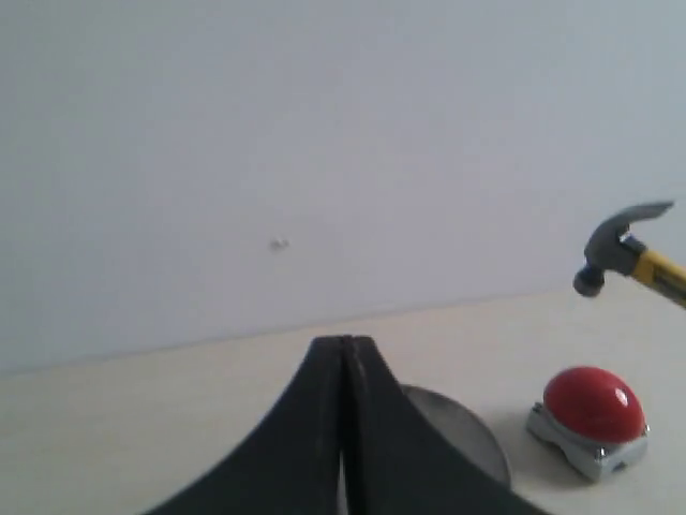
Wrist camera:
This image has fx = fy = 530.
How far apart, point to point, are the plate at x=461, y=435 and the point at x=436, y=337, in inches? 7.0 inches
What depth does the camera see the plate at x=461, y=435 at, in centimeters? 53.9 centimeters
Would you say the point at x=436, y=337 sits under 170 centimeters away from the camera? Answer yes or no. yes
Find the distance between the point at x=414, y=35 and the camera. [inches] 23.7 inches
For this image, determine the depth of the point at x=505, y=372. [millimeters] 638 millimeters
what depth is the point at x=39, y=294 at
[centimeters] 60.8 centimeters
